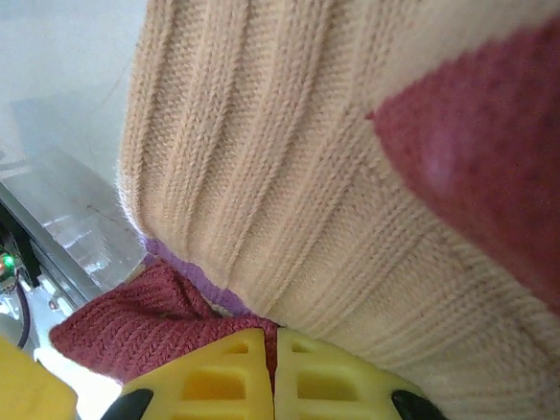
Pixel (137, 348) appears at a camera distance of 9.0 centimetres.
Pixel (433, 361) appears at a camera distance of 6.2 centimetres.
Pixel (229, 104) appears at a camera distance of 6.0 centimetres.
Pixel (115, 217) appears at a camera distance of 14.9 centimetres.
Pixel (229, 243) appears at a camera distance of 7.2 centimetres.
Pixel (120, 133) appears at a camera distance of 11.6 centimetres.
